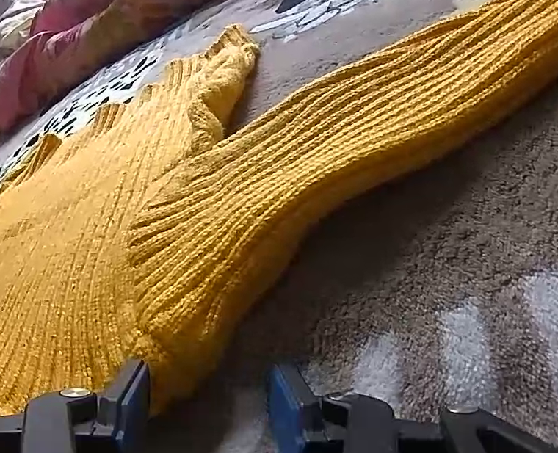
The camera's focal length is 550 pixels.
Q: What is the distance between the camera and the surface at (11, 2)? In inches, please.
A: roughly 64.8 in
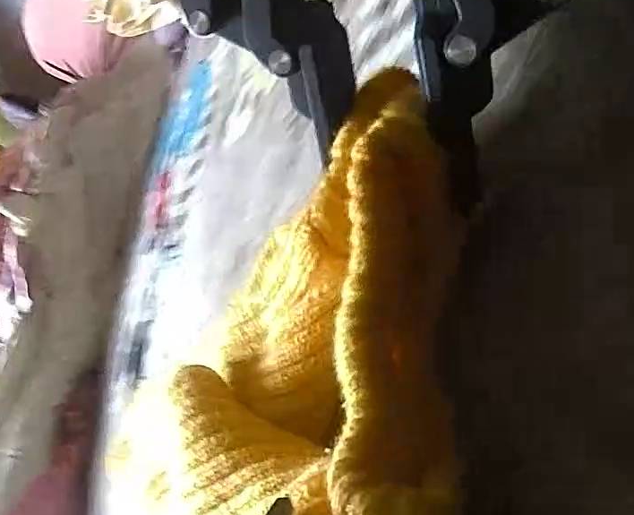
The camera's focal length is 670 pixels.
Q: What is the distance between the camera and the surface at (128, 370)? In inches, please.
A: roughly 26.9 in
